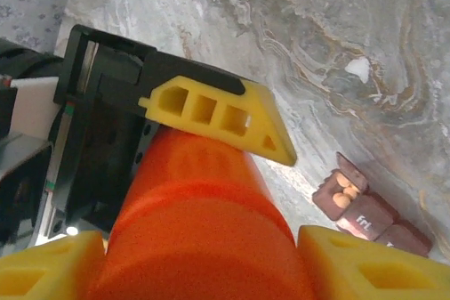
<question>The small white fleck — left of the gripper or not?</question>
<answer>No</answer>
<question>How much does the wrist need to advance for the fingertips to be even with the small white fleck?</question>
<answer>208mm</answer>
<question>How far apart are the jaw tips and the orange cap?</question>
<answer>27mm</answer>
